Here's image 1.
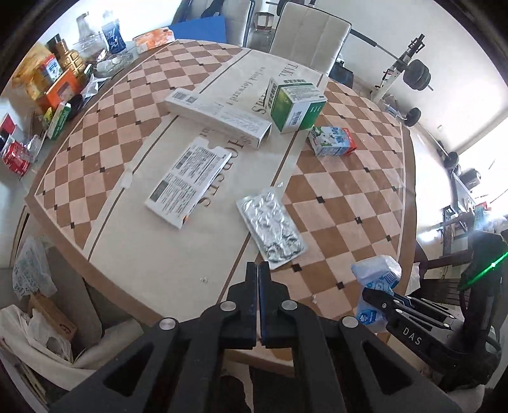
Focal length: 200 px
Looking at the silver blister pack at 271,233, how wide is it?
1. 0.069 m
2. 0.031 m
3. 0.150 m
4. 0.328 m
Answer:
1
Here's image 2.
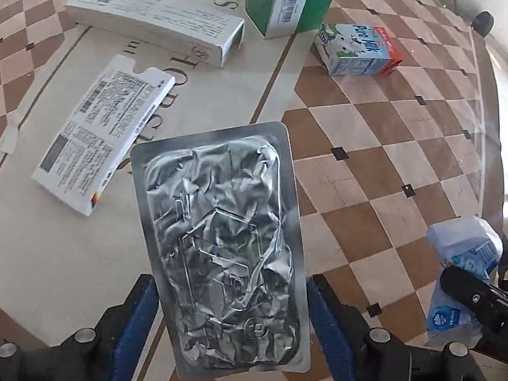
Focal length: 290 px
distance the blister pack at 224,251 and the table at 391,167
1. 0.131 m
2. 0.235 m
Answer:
2
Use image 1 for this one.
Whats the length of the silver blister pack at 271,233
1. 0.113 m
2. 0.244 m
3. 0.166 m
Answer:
1
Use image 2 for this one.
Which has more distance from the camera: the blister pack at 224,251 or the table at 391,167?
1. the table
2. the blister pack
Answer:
1
